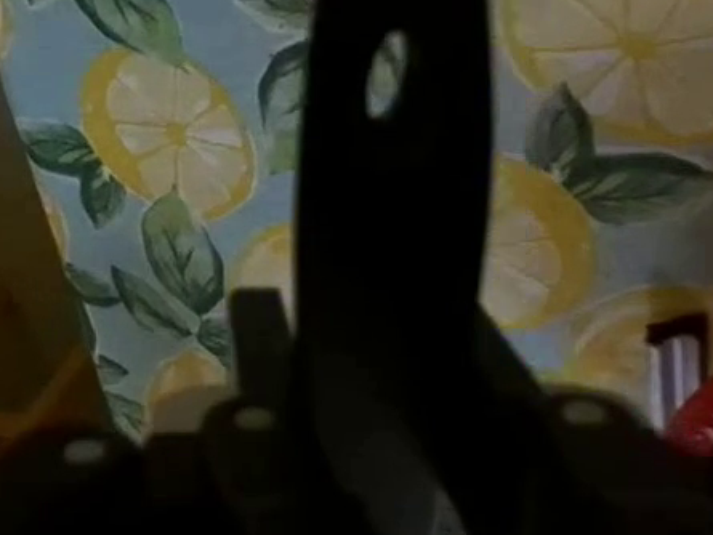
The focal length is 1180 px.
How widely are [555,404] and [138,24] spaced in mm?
332

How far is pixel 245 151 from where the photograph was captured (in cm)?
45.7

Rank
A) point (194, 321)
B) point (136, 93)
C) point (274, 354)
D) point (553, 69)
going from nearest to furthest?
point (274, 354), point (553, 69), point (136, 93), point (194, 321)

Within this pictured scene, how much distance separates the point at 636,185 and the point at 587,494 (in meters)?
0.303

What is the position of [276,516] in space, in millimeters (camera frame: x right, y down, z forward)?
(-7, 22, 103)

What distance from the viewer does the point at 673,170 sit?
395 mm

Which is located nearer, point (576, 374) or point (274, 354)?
point (274, 354)

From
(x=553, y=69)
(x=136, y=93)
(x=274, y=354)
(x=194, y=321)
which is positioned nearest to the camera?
(x=274, y=354)

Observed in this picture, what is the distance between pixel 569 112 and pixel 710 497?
293 millimetres

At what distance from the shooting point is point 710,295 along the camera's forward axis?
420 mm

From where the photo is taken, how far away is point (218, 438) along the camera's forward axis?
0.412ft

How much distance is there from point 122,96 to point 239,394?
1.138ft

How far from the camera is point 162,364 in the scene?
0.556m

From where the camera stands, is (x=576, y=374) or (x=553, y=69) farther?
(x=576, y=374)

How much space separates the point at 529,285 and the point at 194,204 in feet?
0.454

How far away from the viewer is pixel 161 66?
1.457ft

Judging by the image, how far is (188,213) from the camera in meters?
0.490

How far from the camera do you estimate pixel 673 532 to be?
0.106m

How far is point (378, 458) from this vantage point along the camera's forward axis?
0.459 feet

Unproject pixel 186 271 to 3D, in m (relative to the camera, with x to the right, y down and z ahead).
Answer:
(-0.075, 0.002, 0.512)

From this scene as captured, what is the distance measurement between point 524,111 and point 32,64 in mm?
199

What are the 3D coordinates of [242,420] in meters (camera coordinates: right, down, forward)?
(-0.013, 0.017, 0.128)

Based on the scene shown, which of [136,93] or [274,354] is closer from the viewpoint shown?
[274,354]
